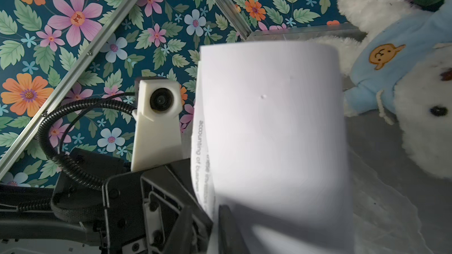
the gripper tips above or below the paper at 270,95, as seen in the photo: below
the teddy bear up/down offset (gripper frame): 0.9 inches up
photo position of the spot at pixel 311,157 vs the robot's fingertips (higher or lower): higher
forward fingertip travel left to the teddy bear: 7.1 inches
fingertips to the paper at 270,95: 1.0 inches to the right / 2.4 inches up / 0.1 inches forward
